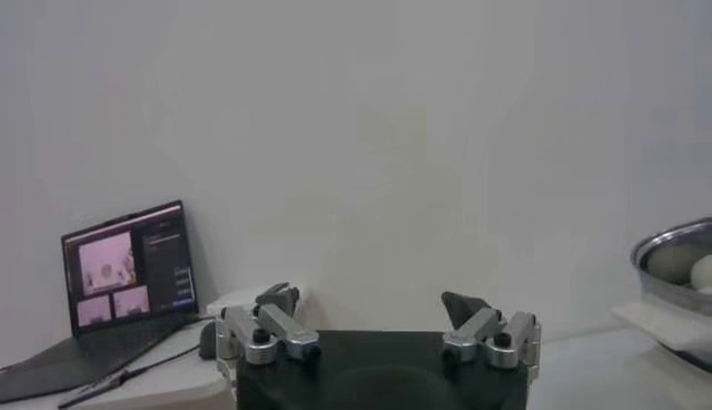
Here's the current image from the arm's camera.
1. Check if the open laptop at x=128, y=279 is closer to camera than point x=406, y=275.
No.
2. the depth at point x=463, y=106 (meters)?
0.683m.
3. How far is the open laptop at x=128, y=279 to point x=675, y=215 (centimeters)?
111.6cm
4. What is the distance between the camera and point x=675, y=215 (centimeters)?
It's 62.4cm away.
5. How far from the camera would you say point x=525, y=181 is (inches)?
About 26.4in from the camera.
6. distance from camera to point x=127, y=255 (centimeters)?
85.0cm, roughly.
